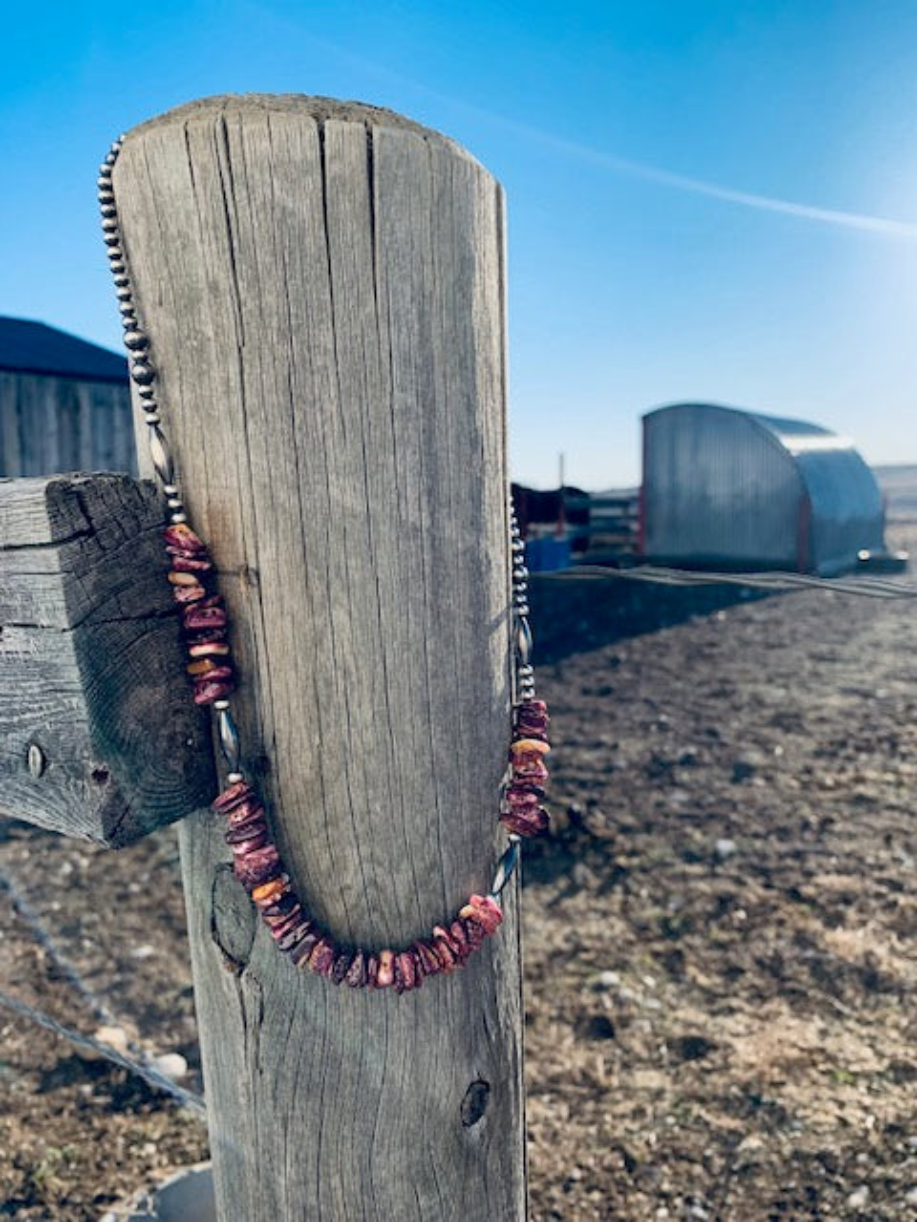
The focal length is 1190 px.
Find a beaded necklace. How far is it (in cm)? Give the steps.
Location: (218, 690)
Edge pixels: (98, 180), (447, 970)
Apparent size = sqrt((447 - 98)**2 + (970 - 180)**2) = 864 px
True size ~ 34.7 cm
Distance from the camera = focal length * true size / apparent size = 1190 * 34.7 / 864 = 47.8 cm
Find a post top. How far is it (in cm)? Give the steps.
Location: (295, 105)
Edge pixels: (130, 128), (474, 159)
Apparent size = sqrt((474 - 130)**2 + (159 - 128)**2) = 345 px
True size ~ 13.2 cm
Distance from the camera = focal length * true size / apparent size = 1190 * 13.2 / 345 = 45.5 cm
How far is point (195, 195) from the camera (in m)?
0.452
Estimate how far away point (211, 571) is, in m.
0.476
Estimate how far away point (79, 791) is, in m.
0.455
